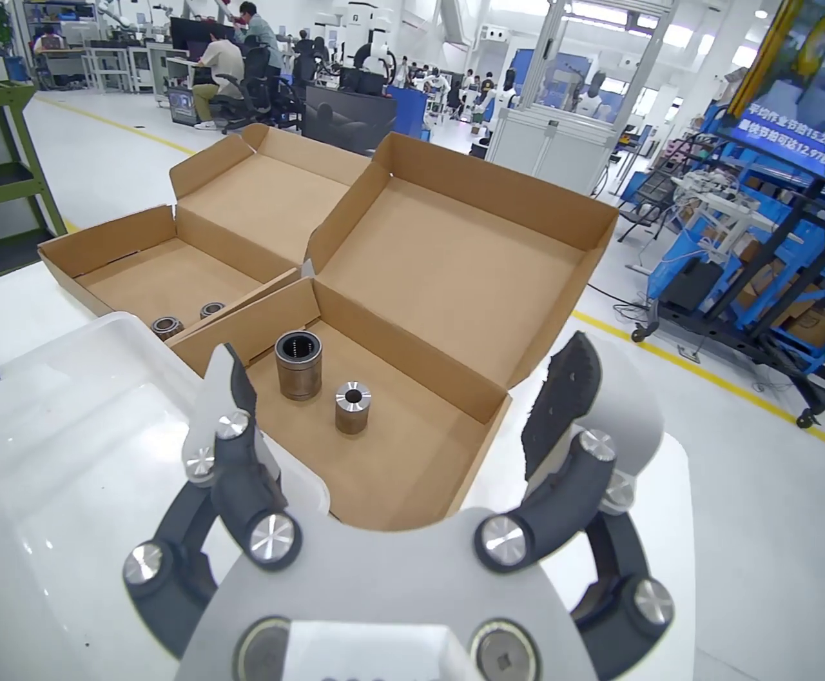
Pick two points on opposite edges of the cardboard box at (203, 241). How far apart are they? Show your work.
True size ≈ 48.1 cm
Opposite edges: (88, 306), (356, 155)
Apparent size = √((356 − 88)² + (306 − 155)²) = 308 px
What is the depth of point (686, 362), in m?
1.64
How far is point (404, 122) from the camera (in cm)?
433.6
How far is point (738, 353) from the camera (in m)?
1.83
